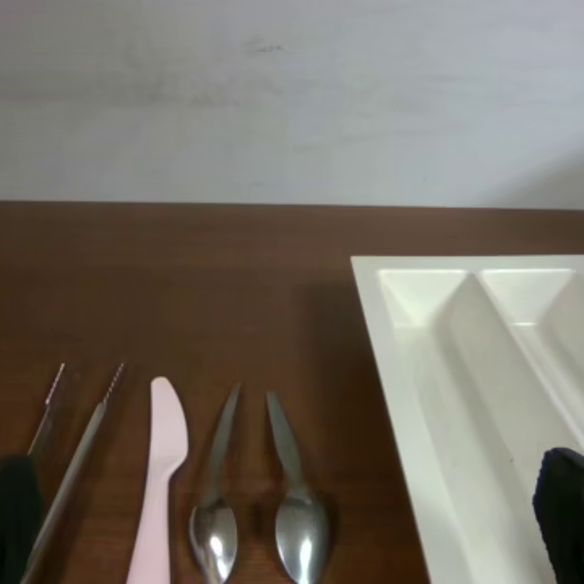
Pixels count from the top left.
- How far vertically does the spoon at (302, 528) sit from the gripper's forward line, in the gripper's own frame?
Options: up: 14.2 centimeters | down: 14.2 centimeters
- down: 14.2 centimeters
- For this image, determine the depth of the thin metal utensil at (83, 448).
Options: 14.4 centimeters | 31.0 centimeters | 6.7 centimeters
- 31.0 centimeters
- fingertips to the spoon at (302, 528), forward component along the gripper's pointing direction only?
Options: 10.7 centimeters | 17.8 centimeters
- 10.7 centimeters
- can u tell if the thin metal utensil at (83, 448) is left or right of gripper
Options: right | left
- left
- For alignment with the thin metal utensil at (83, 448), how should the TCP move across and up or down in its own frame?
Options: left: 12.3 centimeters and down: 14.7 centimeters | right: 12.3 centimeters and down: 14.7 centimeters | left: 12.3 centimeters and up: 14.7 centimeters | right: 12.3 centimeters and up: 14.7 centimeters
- left: 12.3 centimeters and down: 14.7 centimeters
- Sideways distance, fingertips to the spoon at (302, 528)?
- right: 0.6 centimeters
